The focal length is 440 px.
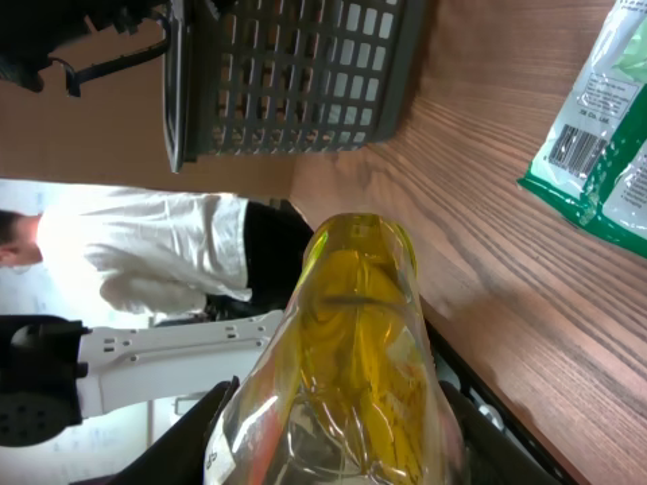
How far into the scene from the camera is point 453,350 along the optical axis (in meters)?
0.474

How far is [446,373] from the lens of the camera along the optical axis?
0.471 m

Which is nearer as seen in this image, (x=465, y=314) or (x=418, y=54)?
(x=465, y=314)

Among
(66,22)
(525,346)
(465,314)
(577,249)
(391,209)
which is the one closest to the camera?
(66,22)

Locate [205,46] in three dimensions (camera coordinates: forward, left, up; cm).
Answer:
(41.7, 11.2, 18.7)

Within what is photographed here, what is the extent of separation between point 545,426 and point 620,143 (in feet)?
0.776

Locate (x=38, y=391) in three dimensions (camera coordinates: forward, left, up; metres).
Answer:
(0.331, 0.214, -0.112)

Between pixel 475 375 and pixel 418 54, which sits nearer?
pixel 475 375

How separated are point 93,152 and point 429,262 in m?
0.658

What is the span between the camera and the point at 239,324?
1.446ft

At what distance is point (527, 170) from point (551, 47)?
10.5 centimetres

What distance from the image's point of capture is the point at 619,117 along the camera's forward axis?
0.948 feet

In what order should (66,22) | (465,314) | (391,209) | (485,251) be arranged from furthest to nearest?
1. (391,209)
2. (465,314)
3. (485,251)
4. (66,22)

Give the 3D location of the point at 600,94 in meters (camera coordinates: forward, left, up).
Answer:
(0.298, -0.194, 0.103)

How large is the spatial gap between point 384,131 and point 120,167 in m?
0.544

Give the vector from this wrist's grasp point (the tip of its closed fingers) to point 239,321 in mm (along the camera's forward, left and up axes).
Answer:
(352, 87, -45)

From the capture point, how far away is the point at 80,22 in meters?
0.240

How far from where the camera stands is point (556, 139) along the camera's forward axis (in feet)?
1.082

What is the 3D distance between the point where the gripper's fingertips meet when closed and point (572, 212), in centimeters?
29.6

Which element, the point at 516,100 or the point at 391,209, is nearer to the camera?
the point at 516,100

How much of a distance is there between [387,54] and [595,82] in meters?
0.265

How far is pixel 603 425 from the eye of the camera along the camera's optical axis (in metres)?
0.317

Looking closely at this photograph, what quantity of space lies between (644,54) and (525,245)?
17.4 cm

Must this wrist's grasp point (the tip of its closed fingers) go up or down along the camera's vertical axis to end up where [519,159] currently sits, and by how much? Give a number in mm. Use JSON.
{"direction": "up", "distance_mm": 109}

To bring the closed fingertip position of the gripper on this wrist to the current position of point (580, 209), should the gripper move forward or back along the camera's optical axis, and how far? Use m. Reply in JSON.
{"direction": "forward", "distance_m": 0.220}

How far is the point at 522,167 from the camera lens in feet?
1.261

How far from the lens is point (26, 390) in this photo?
1.077 ft
